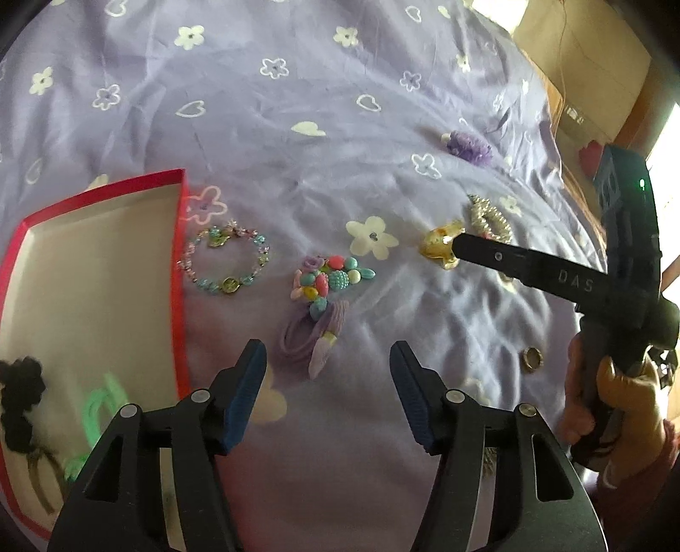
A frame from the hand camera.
Q1. whats closer to the camera the spot at pixel <373, 86> or the spot at pixel <324, 134>
A. the spot at pixel <373, 86> B. the spot at pixel <324, 134>
A1. B.

Q2. whats closer to the camera the spot at pixel <544, 215> or the spot at pixel <403, 359>
A. the spot at pixel <403, 359> B. the spot at pixel <544, 215>
A2. A.

Q3. whats closer to the camera the spot at pixel <123, 284> or the spot at pixel <483, 285>
A. the spot at pixel <483, 285> B. the spot at pixel <123, 284>
A3. B.

Q4. Looking at this photo, what's the depth of the spot at pixel <263, 167>?
A. 21.9 centimetres B. 35.4 centimetres C. 92.1 centimetres D. 57.1 centimetres
A4. A.

Q5. Distance of the spot at pixel <263, 167> relative to the spot at pixel <324, 134>?
A. 8.7 centimetres B. 17.3 centimetres
A5. A.

